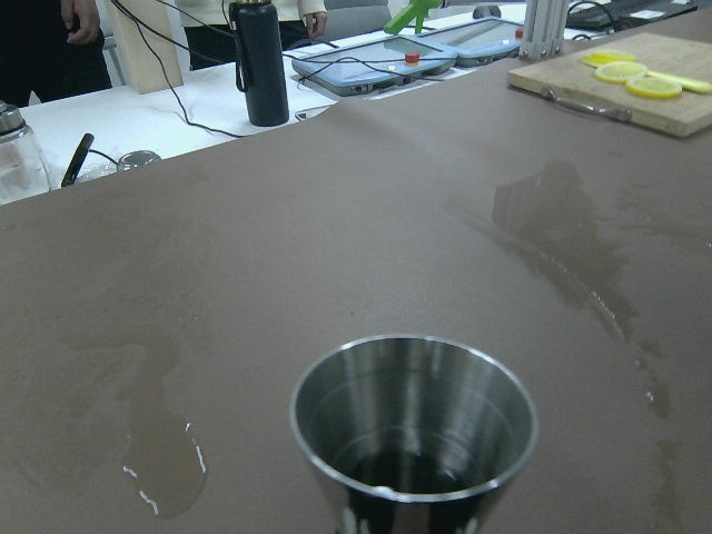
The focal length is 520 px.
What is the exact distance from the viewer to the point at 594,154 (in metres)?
0.51

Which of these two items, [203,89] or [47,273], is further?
[203,89]

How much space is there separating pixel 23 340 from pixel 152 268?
0.311 feet

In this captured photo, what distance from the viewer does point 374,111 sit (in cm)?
61.2

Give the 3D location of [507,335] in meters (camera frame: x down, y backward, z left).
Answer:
(0.040, -0.314, -0.092)

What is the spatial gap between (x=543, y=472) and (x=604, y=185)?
31.0 centimetres

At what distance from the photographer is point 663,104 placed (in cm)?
56.6

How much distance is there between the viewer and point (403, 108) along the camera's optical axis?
0.63 metres

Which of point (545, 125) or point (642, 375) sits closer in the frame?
point (642, 375)

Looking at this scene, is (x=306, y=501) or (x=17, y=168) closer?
(x=306, y=501)

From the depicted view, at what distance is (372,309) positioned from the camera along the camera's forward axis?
0.34m

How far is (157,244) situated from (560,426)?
0.32m

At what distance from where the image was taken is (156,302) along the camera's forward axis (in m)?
0.35

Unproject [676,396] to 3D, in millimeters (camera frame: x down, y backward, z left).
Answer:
(67, -273, -170)

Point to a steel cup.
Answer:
[414, 423]

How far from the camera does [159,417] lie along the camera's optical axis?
0.28 metres

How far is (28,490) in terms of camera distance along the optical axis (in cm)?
24.3

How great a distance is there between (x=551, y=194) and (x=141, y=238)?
34.8 cm
